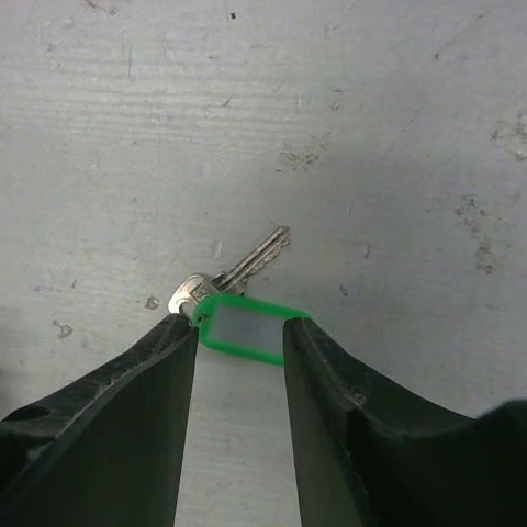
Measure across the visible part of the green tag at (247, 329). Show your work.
Physical size ≈ 2.2 cm
Opposite edges: (241, 355), (255, 300)
Size in pixels = √((255 - 241)² + (355 - 300)²) = 57 px
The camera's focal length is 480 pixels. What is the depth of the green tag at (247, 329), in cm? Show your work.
Distance = focal length · physical size / size in pixels = 480 · 2.2 / 57 = 18.5 cm
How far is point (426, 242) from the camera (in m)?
0.170
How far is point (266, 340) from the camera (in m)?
0.179
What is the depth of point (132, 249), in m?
0.177
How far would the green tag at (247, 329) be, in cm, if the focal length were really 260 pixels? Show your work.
Distance = focal length · physical size / size in pixels = 260 · 2.2 / 57 = 10.0 cm
